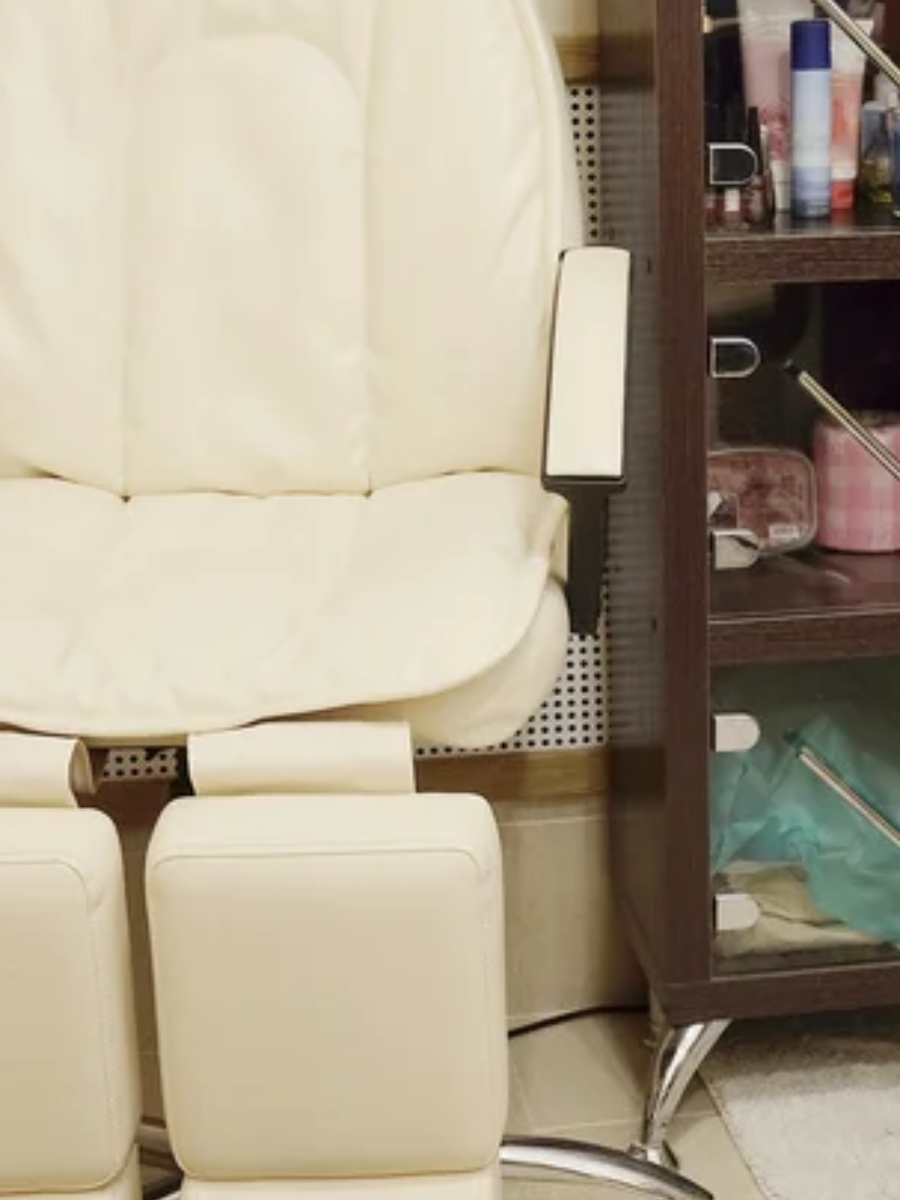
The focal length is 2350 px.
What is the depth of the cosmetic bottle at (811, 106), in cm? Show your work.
Opposite edges: (811, 18), (811, 220)
Physical size ≈ 17.3 cm
Size in the image = 220 - 18 = 202 px
Distance = focal length · physical size / size in the image = 2350 · 17.3 / 202 = 201.3 cm
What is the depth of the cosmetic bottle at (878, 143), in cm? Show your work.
Opposite edges: (886, 80), (874, 212)
Physical size ≈ 11.7 cm
Size in the image = √((886 - 874)² + (212 - 80)²) = 133 px
Distance = focal length · physical size / size in the image = 2350 · 11.7 / 133 = 206.7 cm
